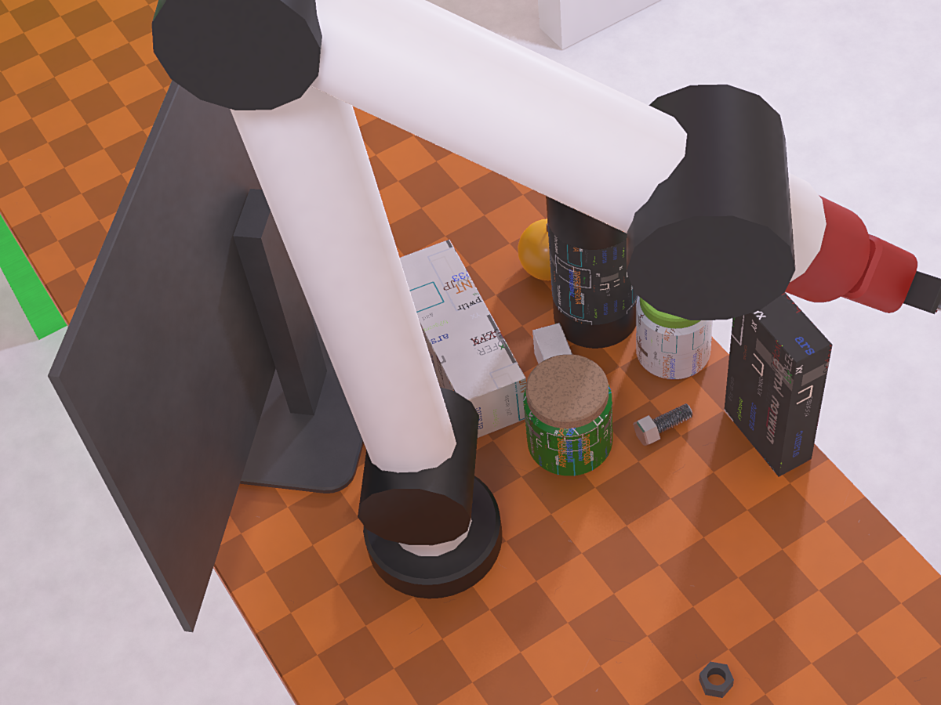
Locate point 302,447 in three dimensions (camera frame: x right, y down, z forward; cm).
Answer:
(-16.5, 9.4, 146.6)

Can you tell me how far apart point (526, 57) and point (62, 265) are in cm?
92.2

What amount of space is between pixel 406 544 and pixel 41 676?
121.5cm

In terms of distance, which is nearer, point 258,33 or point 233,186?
point 258,33

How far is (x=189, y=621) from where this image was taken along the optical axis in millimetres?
1264

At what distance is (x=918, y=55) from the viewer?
9.839 ft

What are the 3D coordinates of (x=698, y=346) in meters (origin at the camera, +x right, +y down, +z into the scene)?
(0.221, -0.006, 1.449)

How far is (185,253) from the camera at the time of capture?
1175 millimetres

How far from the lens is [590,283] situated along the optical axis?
143.7 cm

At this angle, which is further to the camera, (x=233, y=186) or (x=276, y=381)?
(x=276, y=381)

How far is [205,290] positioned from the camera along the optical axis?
4.022 feet

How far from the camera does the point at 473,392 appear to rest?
141.7 centimetres

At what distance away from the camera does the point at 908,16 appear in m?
3.069

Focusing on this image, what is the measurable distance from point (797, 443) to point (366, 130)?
65.0 centimetres

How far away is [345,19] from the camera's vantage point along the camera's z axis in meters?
0.849

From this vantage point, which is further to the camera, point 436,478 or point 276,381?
point 276,381

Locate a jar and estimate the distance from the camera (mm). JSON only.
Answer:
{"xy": [568, 415], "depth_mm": 1359}

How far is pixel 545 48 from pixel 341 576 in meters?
1.928

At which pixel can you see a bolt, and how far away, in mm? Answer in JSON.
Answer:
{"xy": [660, 424], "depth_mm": 1438}
